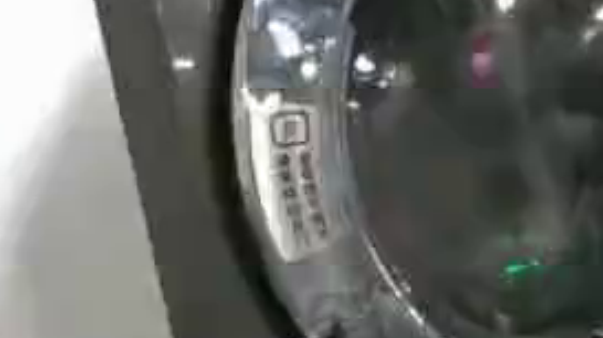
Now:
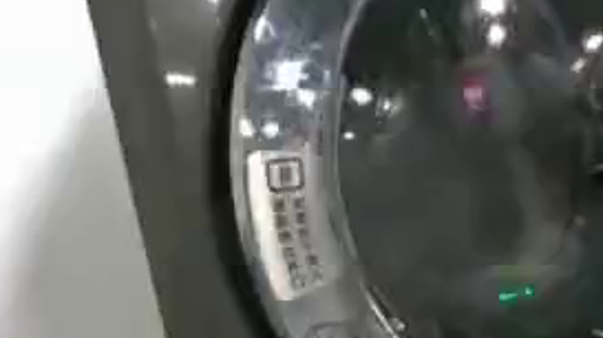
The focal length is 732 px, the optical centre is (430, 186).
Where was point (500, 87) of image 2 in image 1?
[508, 54]
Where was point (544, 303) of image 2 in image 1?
[554, 275]
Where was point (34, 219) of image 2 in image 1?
[28, 192]
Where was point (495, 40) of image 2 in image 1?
[504, 4]
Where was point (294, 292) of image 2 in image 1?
[299, 253]
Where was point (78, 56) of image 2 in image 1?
[74, 25]
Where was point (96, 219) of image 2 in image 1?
[91, 193]
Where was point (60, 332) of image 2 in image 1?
[55, 307]
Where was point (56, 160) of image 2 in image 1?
[51, 131]
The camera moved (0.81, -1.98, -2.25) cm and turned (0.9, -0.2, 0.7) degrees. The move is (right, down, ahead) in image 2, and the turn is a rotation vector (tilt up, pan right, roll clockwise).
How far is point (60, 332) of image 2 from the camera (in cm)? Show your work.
Same point in image 1: (55, 307)
Lens distortion: small
With the camera's turn undone = (55, 307) rotated by (-0.9, 0.2, -0.7) degrees = (59, 323)
Disparity in y = 323 − 332 = -9 px, too small to triangulate
Estimated depth ≈ 121.8 cm
